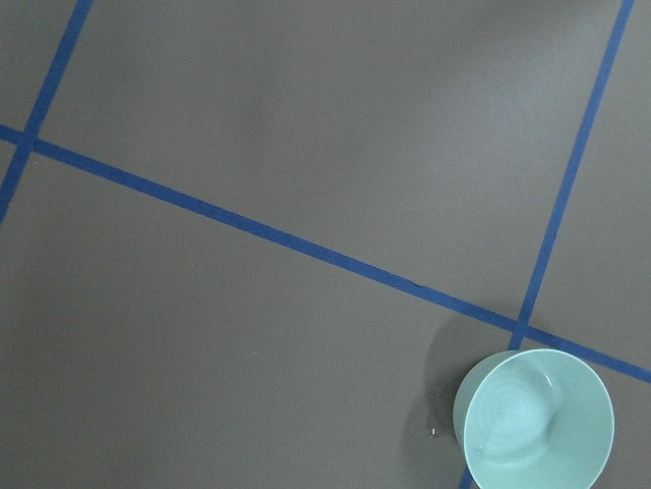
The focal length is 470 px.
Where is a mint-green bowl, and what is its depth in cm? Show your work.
Position in the image: (533, 420)
Edge pixels: (452, 418), (614, 418)
Span in pixels = 614 - 452 = 162 px
Real span ≈ 13.3 cm
Distance from the camera = focal length × real span / span in pixels = 470 × 13.3 / 162 = 38.6 cm
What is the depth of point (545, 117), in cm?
38.8
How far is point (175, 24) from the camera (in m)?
0.351
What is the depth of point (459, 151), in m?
0.378
